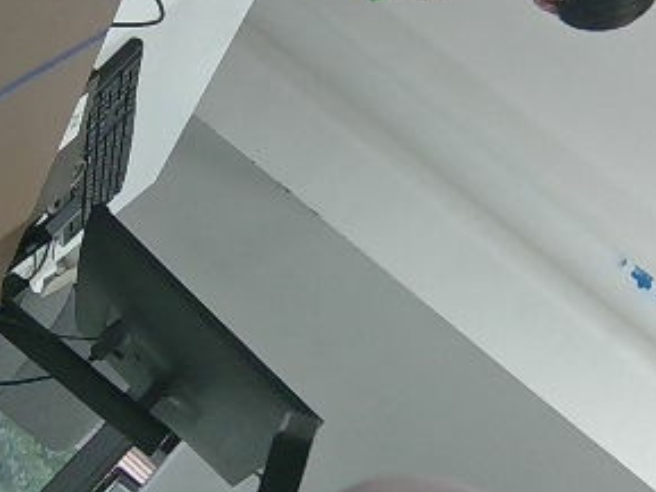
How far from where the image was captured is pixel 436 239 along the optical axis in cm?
261.5

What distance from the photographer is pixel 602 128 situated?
2824mm

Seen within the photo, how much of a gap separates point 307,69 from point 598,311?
0.950 meters

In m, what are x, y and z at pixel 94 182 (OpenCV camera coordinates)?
(-0.324, -0.088, 1.440)

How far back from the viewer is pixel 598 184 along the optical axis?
2916 mm

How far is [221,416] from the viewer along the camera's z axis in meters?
1.214

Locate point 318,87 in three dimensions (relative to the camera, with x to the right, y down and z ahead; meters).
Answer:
(-0.025, -0.412, 2.747)

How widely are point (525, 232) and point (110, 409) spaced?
1.670 metres

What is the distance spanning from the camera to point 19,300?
58.93 inches

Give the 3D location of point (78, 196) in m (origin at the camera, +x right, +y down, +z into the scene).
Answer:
(-0.342, -0.069, 1.423)

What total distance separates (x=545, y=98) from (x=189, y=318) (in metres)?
1.973

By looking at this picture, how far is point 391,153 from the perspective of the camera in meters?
2.729

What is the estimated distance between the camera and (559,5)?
1.581m

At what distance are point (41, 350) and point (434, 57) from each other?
1907mm

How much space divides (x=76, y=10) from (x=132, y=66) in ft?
1.661

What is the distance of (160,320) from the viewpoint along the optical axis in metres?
1.119

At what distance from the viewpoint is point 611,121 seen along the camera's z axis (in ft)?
9.201
